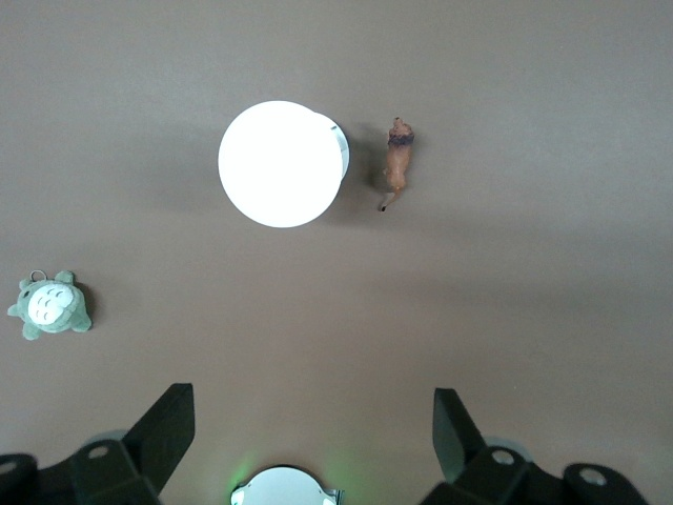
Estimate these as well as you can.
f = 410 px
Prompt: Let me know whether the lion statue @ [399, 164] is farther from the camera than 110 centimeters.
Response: no

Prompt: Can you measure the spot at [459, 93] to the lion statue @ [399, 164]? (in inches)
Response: 5.6

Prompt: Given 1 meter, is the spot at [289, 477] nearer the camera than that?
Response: yes

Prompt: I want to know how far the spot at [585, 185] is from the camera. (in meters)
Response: 0.604

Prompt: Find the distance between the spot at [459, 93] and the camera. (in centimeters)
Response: 57.4

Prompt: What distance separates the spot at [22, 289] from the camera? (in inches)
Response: 24.5

